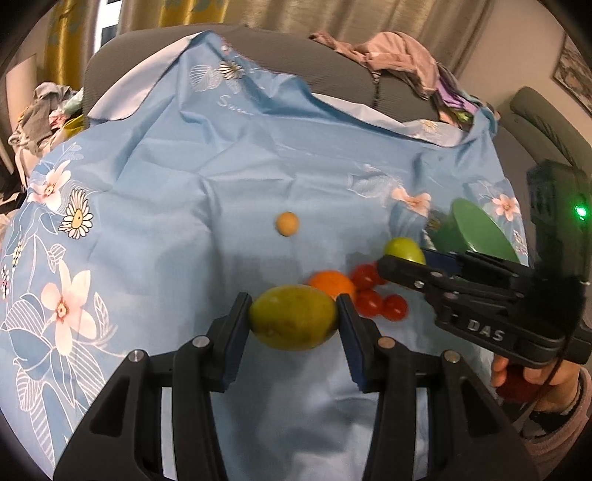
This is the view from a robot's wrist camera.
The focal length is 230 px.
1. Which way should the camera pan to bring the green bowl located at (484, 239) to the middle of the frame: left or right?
right
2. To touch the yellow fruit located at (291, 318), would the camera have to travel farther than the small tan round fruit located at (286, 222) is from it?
no
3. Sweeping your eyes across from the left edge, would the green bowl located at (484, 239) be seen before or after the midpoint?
after
